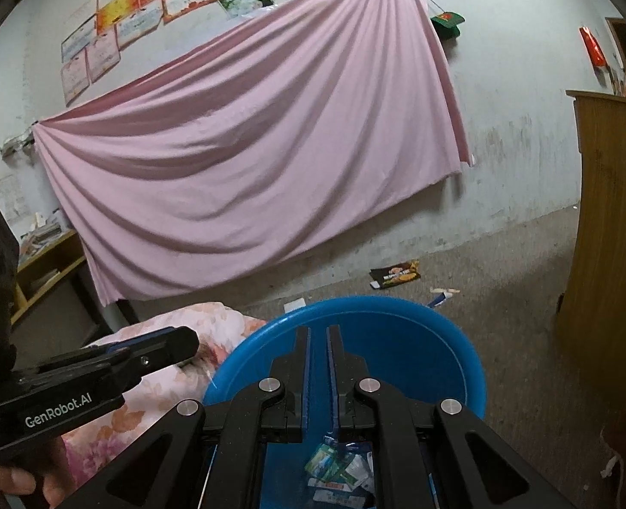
**Question:** Find the depth of point x=337, y=237.
**Answer:** 112.9 cm

**Question:** what's the real distance point x=363, y=179 to point x=140, y=73
**Answer:** 107.7 cm

**Question:** How far back from the lens is point x=140, y=73?
**Answer:** 74.8 cm

**Question:** quick q: point x=502, y=321 under 200 cm from the cam? Write 1 for yes and 0 for no.
**Answer:** 1

**Question:** Can you measure point x=502, y=321 to point x=474, y=320?
**Answer:** 10.4 cm

**Question:** Please tell me the depth of point x=471, y=292 as seen from the camera.
**Answer:** 88.1 cm

**Question:** point x=474, y=320 vs point x=343, y=110, which is further away
**Answer:** point x=343, y=110

